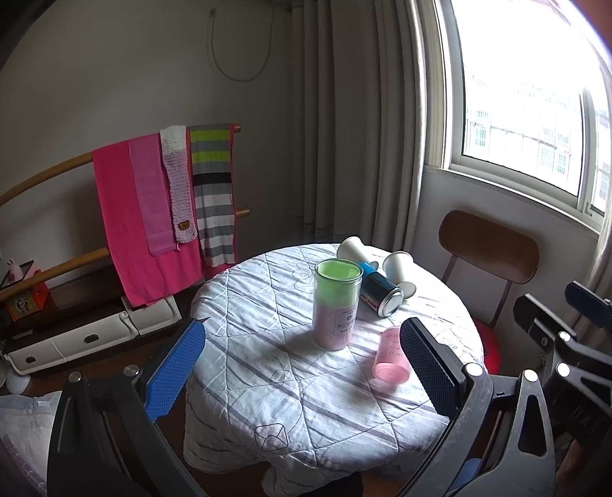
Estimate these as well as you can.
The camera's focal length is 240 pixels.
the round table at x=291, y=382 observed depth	0.30 m
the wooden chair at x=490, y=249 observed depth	0.70 m
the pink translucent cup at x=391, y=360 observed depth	0.27 m
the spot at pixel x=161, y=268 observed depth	1.05 m
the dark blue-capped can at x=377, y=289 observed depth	0.42 m
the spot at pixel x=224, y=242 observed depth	1.24 m
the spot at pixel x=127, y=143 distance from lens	0.78 m
